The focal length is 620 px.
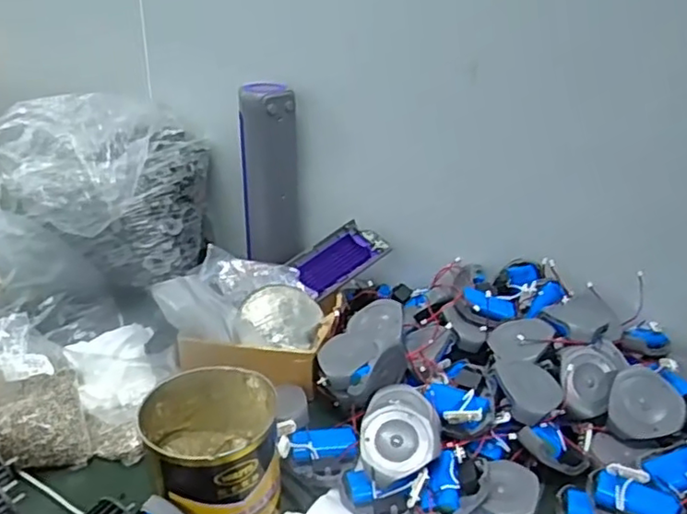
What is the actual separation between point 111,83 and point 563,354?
125.2cm

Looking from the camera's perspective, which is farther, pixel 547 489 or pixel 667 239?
pixel 667 239

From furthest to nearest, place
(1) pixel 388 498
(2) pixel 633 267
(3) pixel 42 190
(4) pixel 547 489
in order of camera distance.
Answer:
(2) pixel 633 267, (3) pixel 42 190, (4) pixel 547 489, (1) pixel 388 498

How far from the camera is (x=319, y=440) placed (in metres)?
0.65

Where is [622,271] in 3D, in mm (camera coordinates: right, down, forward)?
(428, 22, 955)

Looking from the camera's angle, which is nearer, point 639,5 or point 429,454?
point 429,454

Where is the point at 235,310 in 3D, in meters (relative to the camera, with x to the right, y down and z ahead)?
(-0.132, 0.066, 0.761)

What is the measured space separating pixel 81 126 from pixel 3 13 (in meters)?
0.82

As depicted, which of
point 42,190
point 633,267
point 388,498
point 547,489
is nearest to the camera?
point 388,498

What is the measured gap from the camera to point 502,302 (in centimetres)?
78.9

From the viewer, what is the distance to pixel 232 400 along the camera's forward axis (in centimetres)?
61.2

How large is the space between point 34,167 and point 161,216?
18.0 centimetres

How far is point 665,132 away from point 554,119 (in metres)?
0.20

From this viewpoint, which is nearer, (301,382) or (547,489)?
(547,489)

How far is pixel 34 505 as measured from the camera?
0.58 meters

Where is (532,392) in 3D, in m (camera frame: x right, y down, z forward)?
(0.200, 0.144, 0.660)

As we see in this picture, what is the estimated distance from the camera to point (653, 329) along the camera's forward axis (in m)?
0.81

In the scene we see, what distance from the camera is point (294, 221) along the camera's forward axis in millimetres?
951

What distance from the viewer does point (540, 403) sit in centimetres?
65.5

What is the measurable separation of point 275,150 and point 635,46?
0.52 m

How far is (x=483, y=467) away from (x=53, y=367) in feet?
1.47

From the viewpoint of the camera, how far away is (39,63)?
4.828ft

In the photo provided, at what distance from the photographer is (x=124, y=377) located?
29.35 inches
